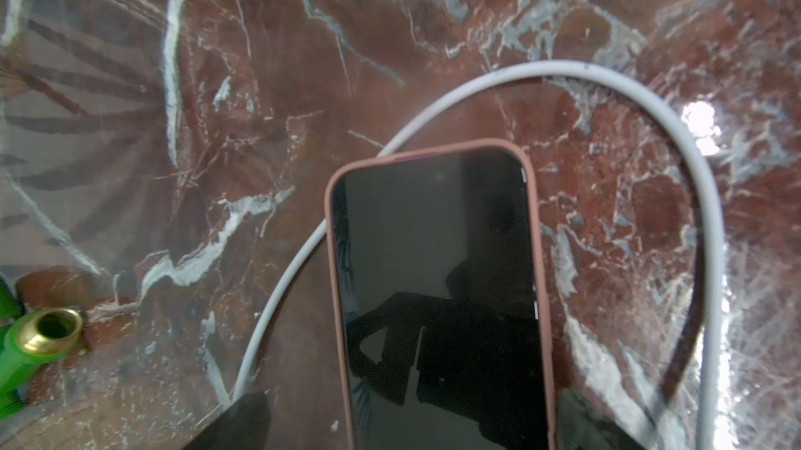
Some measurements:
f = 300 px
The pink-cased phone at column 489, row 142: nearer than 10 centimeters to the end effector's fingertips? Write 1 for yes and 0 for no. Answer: 1
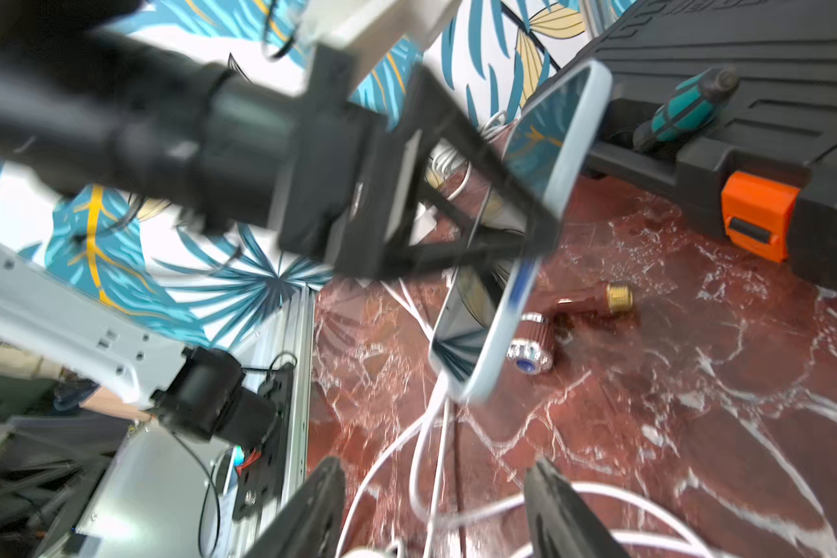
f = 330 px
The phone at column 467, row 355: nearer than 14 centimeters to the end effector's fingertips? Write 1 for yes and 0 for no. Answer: 1
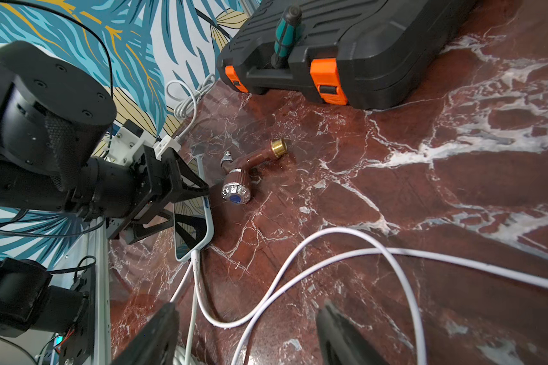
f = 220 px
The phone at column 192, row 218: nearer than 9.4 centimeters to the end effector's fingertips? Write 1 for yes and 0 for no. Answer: 0
